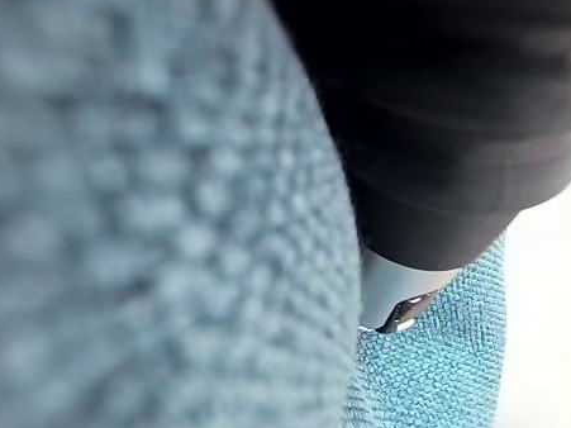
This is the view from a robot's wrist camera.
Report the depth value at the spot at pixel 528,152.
~7.2 cm

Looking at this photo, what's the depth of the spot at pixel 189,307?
~4.3 cm

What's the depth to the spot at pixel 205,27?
~3.9 cm

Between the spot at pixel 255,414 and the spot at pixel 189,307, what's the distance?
~3.7 cm

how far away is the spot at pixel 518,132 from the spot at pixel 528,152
~0.9 cm

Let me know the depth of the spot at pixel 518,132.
~6.6 cm

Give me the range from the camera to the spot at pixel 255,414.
~6.9 cm

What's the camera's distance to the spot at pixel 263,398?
~7.1 cm

